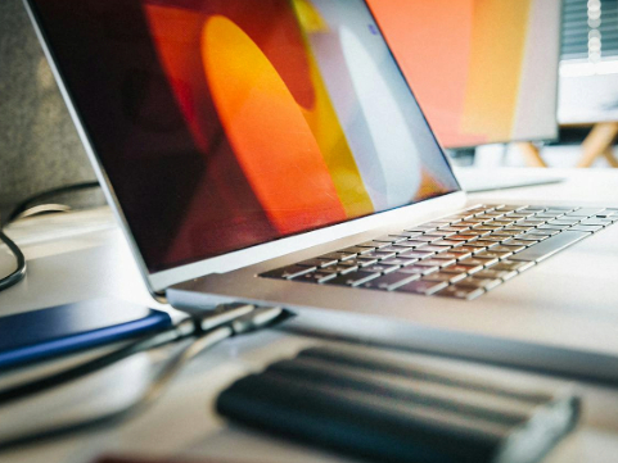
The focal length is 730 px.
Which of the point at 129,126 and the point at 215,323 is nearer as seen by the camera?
the point at 215,323

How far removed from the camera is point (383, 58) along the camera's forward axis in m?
0.63

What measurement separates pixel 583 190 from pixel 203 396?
657mm

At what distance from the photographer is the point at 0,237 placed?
584 millimetres

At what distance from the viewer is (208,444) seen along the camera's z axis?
219 millimetres

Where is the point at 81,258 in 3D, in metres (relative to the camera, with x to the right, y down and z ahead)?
(-0.16, 0.02, 0.52)

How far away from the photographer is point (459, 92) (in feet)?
2.67

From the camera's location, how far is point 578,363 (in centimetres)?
26

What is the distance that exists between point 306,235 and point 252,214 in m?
0.04

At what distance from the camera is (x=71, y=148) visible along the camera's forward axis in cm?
81

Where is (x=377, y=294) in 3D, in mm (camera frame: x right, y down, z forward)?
(31, 28, 328)

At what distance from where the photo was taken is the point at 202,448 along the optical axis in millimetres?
216

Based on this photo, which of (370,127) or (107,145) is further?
(370,127)

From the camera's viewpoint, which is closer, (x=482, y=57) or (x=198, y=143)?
(x=198, y=143)

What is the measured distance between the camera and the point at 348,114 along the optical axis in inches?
21.4

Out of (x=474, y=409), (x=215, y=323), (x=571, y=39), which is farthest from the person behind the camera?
(x=571, y=39)

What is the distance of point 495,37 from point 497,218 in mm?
401

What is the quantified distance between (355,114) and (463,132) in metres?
0.30

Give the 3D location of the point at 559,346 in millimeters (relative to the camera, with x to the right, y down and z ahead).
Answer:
(87, 40, 256)

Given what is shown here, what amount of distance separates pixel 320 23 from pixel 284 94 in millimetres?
109

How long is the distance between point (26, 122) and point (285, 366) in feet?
1.97

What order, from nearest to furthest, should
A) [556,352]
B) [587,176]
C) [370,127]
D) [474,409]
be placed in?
1. [474,409]
2. [556,352]
3. [370,127]
4. [587,176]

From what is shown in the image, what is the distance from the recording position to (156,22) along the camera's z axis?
16.6 inches
